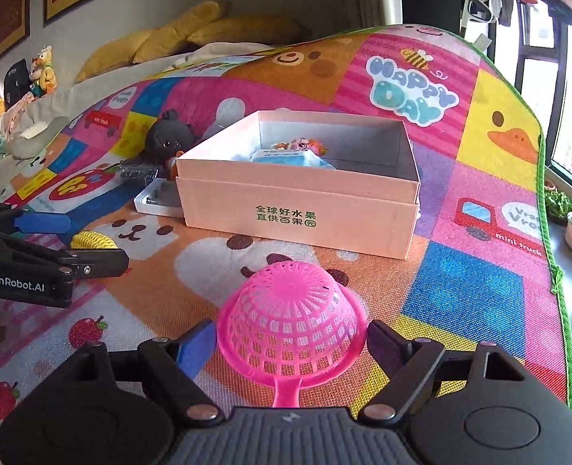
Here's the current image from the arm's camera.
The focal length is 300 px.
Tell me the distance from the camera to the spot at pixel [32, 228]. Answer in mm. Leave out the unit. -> 189
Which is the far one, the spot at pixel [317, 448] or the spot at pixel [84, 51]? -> spot at pixel [84, 51]
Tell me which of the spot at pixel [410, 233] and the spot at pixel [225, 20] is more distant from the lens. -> spot at pixel [225, 20]
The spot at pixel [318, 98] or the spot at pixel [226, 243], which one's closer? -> spot at pixel [226, 243]
